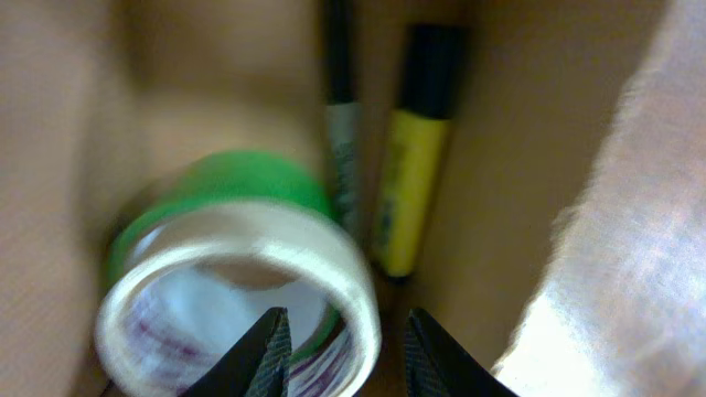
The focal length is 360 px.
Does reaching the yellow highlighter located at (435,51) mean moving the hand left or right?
Should be right.
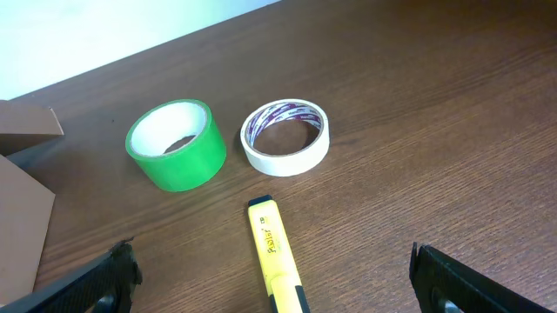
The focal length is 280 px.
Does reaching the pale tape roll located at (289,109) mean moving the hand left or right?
Should be right.
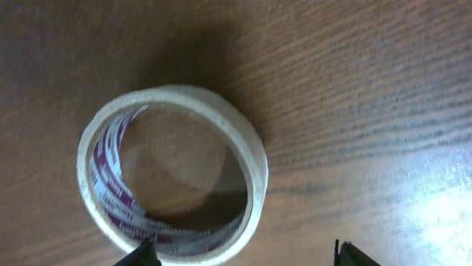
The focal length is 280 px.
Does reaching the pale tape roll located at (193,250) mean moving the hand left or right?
Should be left.
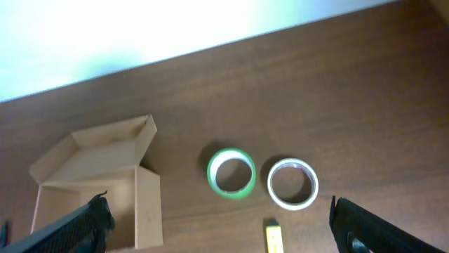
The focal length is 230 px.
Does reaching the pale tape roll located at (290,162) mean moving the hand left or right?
Should be right.
